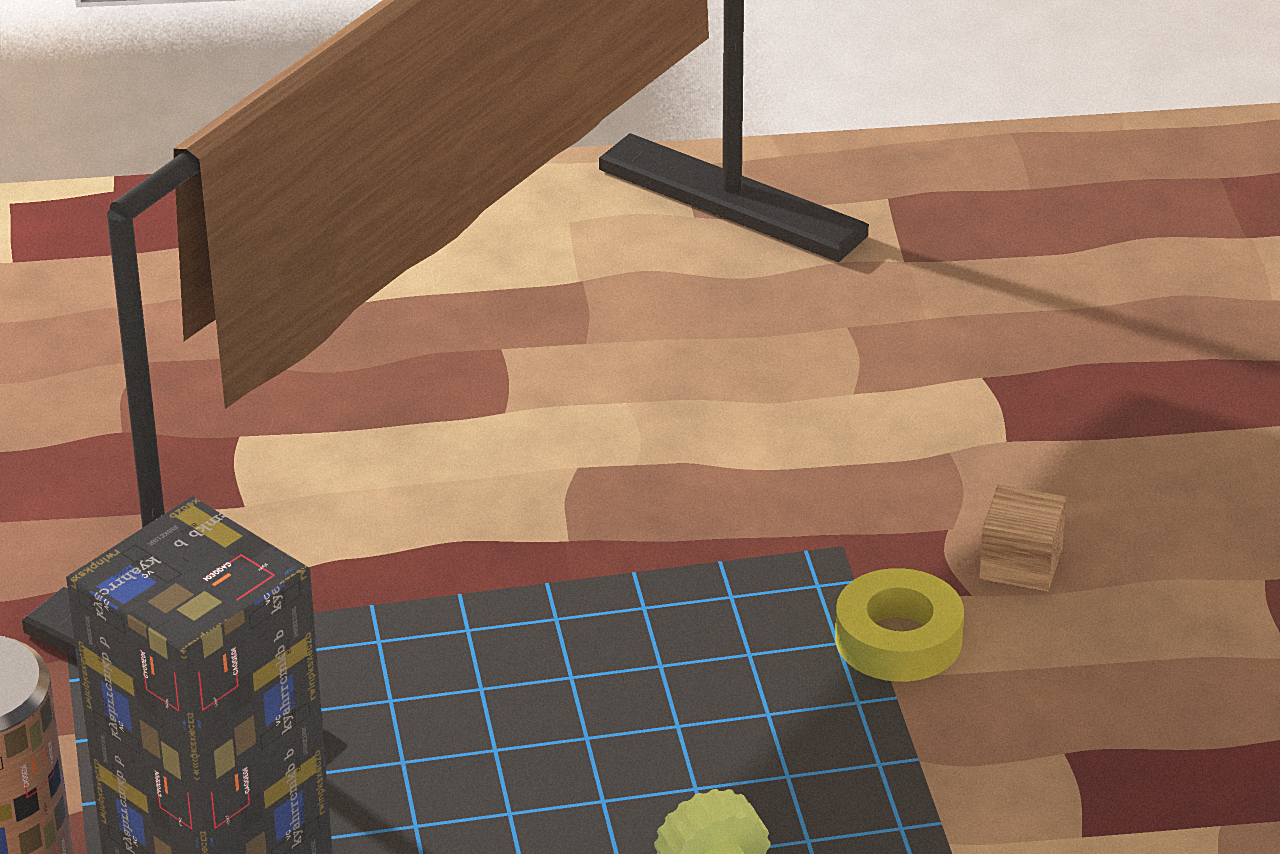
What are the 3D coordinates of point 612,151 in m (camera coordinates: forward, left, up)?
(2.138, 0.015, 0.155)

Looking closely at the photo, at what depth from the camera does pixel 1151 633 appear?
182.9cm

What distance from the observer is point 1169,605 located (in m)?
1.845

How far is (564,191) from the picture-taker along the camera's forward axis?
212.9 cm

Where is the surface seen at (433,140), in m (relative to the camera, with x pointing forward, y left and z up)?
(1.812, 0.098, 0.136)

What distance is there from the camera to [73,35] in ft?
11.879

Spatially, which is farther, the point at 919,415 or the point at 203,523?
the point at 919,415

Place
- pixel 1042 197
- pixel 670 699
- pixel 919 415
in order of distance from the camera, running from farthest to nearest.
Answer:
pixel 1042 197 > pixel 919 415 > pixel 670 699

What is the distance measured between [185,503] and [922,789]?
1.259 ft

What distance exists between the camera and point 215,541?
155.7cm

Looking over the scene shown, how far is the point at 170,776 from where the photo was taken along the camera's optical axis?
1560mm

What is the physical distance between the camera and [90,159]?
3454 millimetres

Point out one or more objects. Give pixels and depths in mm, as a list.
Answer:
- block (1022, 537): 1837 mm

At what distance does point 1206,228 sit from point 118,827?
0.771 m

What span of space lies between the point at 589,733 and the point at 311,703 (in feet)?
0.734

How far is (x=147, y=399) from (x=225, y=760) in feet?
0.697

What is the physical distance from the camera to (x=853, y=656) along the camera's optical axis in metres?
1.806

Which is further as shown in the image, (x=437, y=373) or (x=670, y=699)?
(x=437, y=373)
